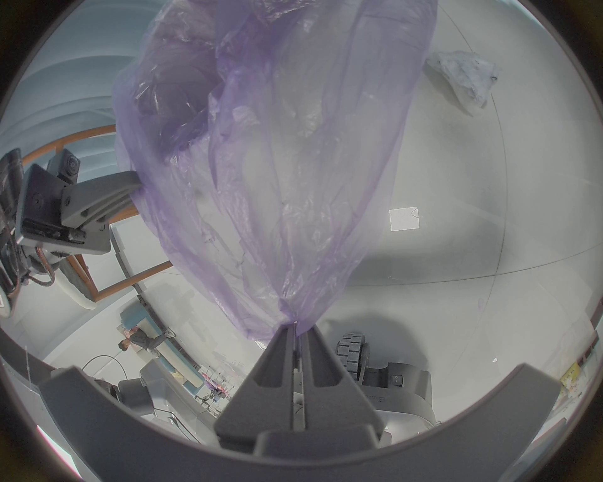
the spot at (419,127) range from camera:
18.9 cm
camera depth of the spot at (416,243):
25.5 cm
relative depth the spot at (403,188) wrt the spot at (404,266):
-4.8 cm
